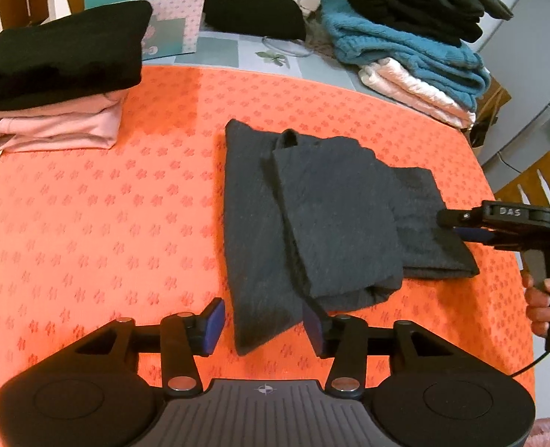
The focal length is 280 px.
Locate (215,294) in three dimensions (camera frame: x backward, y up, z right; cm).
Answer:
(-20.7, -5.5, -4.6)

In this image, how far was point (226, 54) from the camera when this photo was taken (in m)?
0.369

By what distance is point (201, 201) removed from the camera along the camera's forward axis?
240mm

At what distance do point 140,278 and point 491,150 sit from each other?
139.3cm

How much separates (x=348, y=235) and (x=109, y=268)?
0.199 m

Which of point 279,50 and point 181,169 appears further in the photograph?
point 279,50

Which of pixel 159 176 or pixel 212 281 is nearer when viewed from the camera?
pixel 212 281

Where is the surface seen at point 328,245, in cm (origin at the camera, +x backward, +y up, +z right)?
(-22.2, -1.8, 4.3)

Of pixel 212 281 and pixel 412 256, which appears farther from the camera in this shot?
pixel 412 256

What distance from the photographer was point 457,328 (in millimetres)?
260

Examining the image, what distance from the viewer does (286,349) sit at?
20.2 centimetres

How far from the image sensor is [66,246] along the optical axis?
0.603 ft

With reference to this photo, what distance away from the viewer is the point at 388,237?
24.0 cm

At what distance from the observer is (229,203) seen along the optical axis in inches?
9.19

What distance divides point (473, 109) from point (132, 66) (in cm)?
56.7

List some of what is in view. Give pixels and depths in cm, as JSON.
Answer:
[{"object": "orange patterned tablecloth", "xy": [102, 220], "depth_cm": 20.5}, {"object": "dark grey garment", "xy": [317, 216], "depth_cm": 22.7}]

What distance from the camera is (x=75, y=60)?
153 millimetres

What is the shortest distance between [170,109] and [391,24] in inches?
15.35
